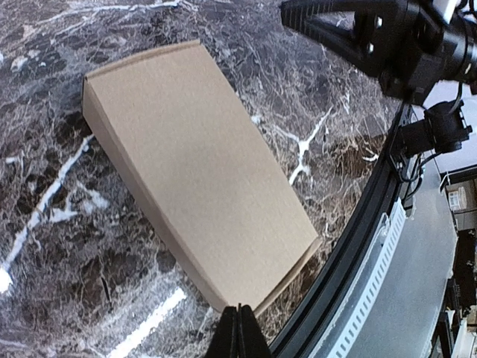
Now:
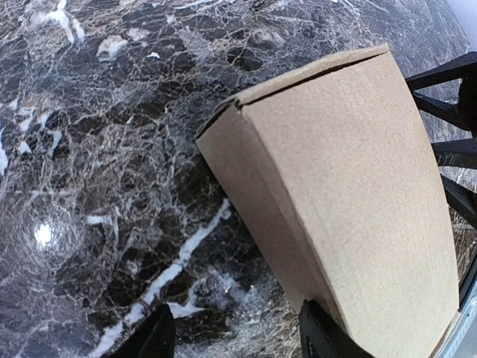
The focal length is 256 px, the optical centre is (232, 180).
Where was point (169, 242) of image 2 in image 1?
[52, 168]
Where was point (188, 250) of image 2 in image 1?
[64, 172]
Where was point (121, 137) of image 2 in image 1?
[24, 112]
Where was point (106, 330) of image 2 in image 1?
[16, 235]
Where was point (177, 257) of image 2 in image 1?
[57, 177]
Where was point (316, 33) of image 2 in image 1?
[152, 31]
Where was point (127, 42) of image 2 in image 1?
[27, 59]
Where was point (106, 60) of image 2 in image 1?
[16, 71]
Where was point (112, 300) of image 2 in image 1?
[20, 211]
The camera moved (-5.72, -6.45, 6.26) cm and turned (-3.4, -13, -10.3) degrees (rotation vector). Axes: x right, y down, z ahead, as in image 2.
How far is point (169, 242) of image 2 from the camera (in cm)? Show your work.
Same point in image 1: (52, 168)
Lens distortion: too large to triangulate
Depth by eye ≈ 10.8 cm
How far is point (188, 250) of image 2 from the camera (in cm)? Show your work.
Same point in image 1: (64, 172)
Lens distortion: too large to triangulate
Depth by eye ≈ 11.1 cm
